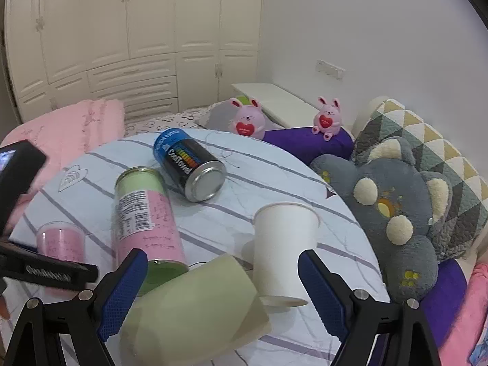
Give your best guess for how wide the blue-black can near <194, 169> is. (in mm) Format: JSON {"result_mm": 58}
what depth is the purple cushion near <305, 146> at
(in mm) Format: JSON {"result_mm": 692}
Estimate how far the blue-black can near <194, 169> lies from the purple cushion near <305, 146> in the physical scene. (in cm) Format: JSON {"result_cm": 57.5}
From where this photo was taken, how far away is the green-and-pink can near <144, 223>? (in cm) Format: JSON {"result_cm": 17.7}
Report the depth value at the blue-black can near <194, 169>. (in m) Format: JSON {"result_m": 0.244}
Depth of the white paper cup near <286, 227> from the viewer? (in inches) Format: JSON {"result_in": 7.0}
